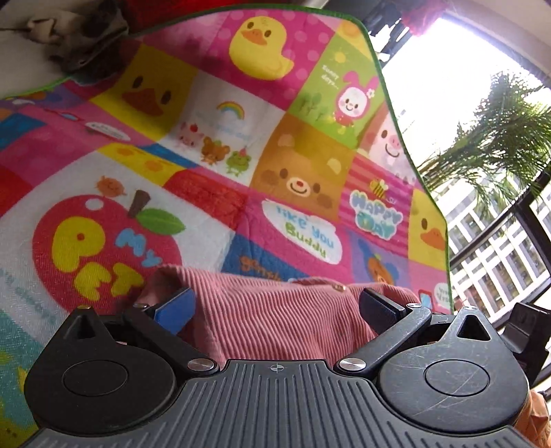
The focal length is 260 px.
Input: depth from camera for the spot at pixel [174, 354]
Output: The camera is 7 centimetres from the spot at pixel [174, 354].
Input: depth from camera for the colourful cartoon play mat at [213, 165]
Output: The camera is 47 centimetres from the colourful cartoon play mat at [213, 165].
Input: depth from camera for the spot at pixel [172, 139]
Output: The camera is 45 centimetres from the spot at pixel [172, 139].
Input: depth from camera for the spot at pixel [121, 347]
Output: The camera is 6 centimetres from the spot at pixel [121, 347].
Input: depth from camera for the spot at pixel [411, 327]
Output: The camera is 8 centimetres from the spot at pixel [411, 327].
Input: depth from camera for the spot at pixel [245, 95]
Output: The camera is 43 centimetres from the spot at pixel [245, 95].
